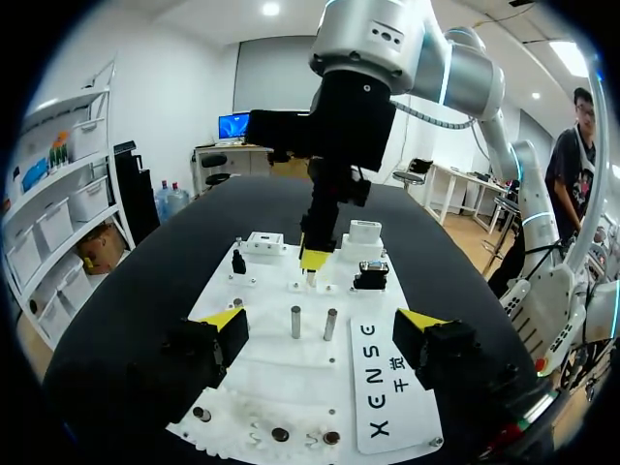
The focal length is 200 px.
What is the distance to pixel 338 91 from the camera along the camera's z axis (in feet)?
0.414

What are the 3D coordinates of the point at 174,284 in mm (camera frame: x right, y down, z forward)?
(-199, 65, 224)

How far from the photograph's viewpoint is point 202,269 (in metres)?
0.260

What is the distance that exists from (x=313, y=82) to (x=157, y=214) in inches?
102.91

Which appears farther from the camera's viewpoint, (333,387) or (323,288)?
(323,288)

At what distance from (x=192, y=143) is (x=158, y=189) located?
76.9cm

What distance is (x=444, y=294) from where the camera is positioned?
24.8 cm

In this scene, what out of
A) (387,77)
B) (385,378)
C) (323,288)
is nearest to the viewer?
(387,77)

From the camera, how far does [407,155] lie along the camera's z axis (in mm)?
2484

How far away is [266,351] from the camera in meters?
0.160

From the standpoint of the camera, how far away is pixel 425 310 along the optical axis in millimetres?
222

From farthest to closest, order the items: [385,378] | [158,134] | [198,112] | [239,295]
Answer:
1. [198,112]
2. [158,134]
3. [239,295]
4. [385,378]

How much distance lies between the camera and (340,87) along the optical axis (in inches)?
4.91

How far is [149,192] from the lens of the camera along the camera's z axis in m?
1.214

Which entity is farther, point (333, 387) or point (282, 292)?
point (282, 292)

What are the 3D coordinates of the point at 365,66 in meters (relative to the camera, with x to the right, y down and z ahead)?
(0.035, -0.128, 0.110)

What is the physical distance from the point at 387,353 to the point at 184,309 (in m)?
0.228

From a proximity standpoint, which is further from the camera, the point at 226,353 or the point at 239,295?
the point at 239,295

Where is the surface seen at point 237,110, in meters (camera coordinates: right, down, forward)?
(-1.295, -1.996, 2.603)

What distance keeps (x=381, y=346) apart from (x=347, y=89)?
8.99 inches

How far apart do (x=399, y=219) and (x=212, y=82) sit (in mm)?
3015

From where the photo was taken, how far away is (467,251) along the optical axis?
5.885 feet

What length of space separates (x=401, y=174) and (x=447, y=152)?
891mm
